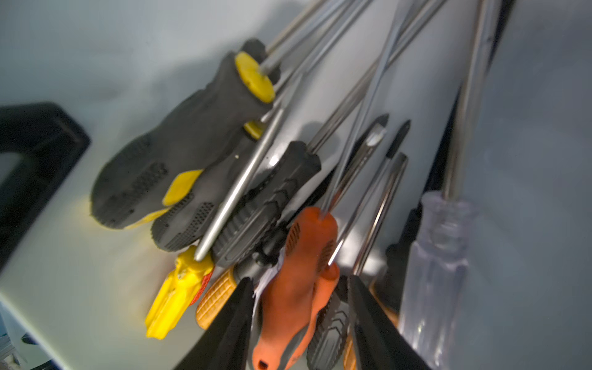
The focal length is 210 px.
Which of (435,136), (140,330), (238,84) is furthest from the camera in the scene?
(140,330)

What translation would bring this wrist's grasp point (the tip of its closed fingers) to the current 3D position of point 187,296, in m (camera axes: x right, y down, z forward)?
(-0.057, 0.002, 0.006)

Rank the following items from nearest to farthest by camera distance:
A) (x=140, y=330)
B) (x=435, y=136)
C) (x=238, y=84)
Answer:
(x=238, y=84) < (x=435, y=136) < (x=140, y=330)

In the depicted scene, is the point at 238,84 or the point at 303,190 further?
the point at 303,190

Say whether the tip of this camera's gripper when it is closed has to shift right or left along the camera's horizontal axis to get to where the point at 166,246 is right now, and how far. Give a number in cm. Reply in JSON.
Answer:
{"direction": "left", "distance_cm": 6.0}

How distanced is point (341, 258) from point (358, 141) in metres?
0.064

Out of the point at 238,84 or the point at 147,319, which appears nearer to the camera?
the point at 238,84

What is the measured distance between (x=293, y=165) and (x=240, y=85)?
0.033 meters

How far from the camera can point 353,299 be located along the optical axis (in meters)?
0.093

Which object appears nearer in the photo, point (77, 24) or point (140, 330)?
point (77, 24)

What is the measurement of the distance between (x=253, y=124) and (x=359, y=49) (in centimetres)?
4.7

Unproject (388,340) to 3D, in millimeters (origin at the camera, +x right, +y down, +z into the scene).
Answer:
(30, 47, 65)

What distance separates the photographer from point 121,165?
2.63 inches

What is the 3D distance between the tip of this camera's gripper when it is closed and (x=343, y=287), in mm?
31

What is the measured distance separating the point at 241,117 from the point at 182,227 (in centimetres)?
5.2

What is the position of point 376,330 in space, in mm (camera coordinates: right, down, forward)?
(28, 48, 70)

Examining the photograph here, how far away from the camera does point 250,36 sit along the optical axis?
75mm

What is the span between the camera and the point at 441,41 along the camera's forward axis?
74mm

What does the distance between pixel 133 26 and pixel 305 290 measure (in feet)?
0.363

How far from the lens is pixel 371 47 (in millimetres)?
77

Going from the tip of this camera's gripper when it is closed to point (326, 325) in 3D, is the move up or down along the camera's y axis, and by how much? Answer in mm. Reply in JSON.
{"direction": "down", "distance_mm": 24}

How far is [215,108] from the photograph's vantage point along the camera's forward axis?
2.51 inches

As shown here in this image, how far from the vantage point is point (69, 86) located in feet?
0.212

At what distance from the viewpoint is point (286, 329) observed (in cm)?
8.9

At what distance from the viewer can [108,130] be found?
0.245 ft

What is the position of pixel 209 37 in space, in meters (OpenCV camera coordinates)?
(-0.031, -0.048, 0.075)

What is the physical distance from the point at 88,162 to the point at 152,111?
28 mm
